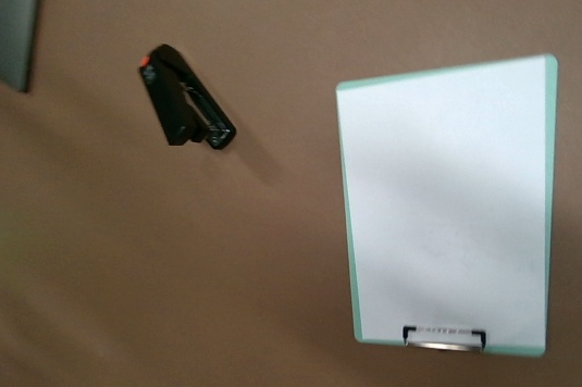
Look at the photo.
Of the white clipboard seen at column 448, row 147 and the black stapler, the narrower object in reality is the black stapler.
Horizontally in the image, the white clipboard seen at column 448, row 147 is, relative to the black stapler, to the right.
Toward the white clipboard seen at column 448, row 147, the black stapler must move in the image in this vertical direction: down.
